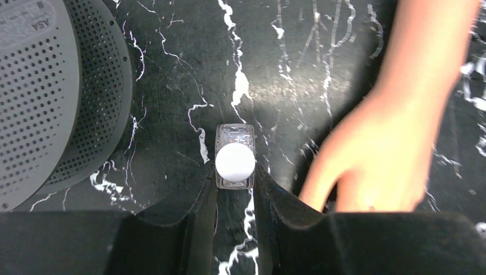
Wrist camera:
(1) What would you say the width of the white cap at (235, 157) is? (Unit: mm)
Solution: 15 millimetres or so.
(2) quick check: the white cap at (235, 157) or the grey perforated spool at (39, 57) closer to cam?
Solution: The nearer one is the white cap.
